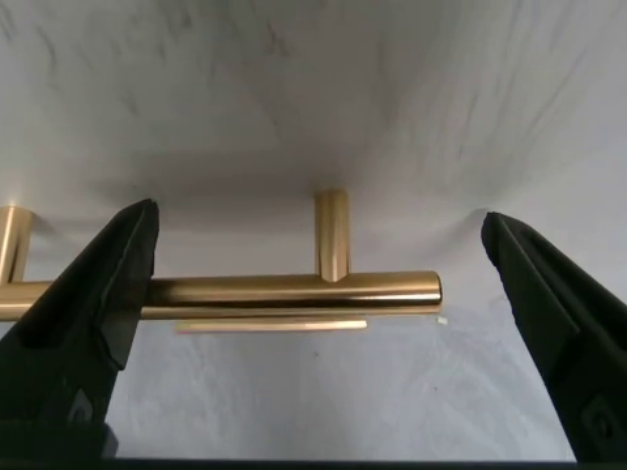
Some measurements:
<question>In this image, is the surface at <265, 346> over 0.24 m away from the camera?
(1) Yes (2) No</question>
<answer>1</answer>
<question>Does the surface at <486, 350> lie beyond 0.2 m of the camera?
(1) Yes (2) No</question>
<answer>1</answer>
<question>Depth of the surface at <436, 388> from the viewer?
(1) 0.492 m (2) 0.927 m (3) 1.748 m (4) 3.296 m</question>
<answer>1</answer>
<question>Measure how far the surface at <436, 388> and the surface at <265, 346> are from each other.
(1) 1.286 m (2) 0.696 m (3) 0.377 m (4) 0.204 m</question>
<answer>4</answer>
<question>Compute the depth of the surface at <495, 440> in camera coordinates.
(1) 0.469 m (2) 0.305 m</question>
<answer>1</answer>
